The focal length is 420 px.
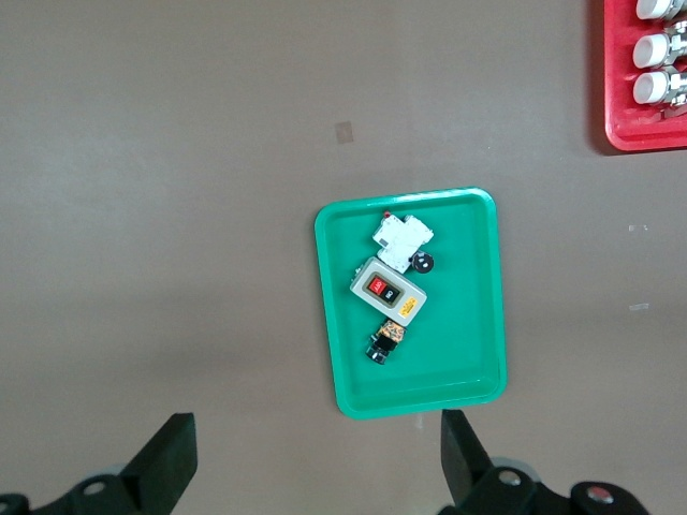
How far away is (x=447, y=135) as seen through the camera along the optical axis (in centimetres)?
61.1

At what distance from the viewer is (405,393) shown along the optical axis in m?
0.66

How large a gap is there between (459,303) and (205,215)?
1.335ft

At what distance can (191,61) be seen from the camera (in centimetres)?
58.3

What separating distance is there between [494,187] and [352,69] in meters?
0.27

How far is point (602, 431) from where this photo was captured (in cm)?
68.5

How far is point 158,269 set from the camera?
0.62 metres

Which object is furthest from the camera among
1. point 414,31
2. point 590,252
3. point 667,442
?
point 667,442

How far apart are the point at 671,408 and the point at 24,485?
41.62 inches

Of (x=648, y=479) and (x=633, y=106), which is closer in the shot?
(x=633, y=106)

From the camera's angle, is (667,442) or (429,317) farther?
(667,442)

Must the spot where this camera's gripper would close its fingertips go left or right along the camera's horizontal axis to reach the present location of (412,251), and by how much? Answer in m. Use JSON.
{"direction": "right", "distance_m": 0.104}

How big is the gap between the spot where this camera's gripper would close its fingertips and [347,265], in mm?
466

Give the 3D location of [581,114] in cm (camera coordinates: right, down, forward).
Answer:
(34.9, -22.0, 61.4)

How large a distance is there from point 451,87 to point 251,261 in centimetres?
38.9

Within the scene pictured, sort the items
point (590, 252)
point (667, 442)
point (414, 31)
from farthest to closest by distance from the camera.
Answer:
point (667, 442), point (590, 252), point (414, 31)

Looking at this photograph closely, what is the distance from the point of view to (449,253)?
63.2 centimetres

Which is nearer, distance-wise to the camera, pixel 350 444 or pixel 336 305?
pixel 336 305

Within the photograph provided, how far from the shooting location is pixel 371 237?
622 mm

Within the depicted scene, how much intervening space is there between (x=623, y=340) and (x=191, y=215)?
2.311 ft

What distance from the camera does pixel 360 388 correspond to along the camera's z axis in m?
0.66

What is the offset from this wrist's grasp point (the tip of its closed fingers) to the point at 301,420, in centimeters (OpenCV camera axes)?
(-6.3, 19.0, 49.8)

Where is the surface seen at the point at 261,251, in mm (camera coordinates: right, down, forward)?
(-128, -16, 623)

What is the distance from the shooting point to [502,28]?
0.59 metres

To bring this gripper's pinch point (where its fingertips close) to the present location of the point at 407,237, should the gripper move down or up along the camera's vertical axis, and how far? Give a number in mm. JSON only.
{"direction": "up", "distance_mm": 97}

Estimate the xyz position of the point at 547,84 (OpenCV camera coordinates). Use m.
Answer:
(0.296, -0.262, 0.606)

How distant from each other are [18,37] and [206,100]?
10.39 inches
